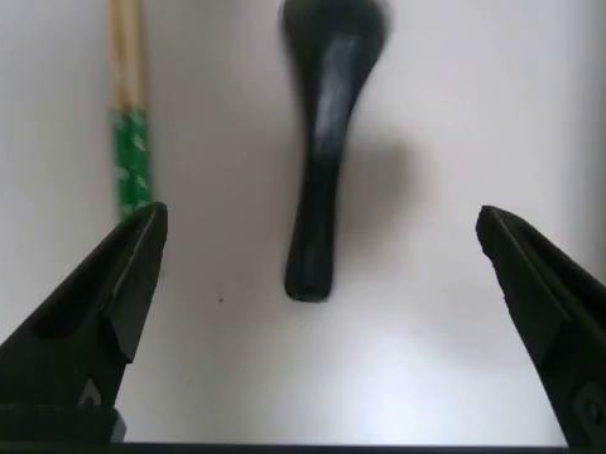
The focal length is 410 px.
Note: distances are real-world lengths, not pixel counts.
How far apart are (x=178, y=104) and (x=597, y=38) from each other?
7.85 inches

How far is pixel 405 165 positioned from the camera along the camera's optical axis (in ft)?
0.66

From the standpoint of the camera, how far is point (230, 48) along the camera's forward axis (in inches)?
7.52

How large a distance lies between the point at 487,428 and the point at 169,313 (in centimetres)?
17.0

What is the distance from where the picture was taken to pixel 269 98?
194 mm

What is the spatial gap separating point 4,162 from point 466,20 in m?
0.22

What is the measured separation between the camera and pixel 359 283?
0.662ft

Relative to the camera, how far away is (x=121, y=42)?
180mm

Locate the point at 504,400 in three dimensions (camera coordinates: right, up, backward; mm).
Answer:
(102, -88, -209)

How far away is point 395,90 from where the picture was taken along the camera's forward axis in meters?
0.20

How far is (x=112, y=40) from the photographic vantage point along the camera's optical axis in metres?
0.18

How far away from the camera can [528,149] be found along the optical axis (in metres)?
0.21

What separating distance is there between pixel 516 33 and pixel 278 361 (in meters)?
0.20

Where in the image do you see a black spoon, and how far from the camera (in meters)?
(322, 139), 0.185 meters

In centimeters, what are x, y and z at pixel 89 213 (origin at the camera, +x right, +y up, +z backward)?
(-9.9, 0.6, -18.7)
